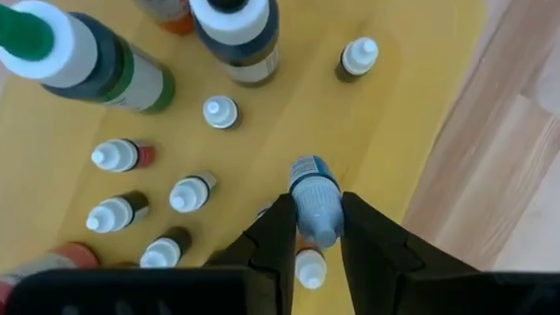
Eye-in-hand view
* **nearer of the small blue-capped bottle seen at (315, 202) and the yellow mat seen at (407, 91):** The small blue-capped bottle.
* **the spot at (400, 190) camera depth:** 20.7 centimetres.
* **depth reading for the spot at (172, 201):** 16.4 centimetres.
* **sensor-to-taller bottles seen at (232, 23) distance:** 10.9 centimetres.
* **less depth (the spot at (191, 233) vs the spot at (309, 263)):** The spot at (309, 263).
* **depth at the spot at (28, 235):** 20.9 centimetres.
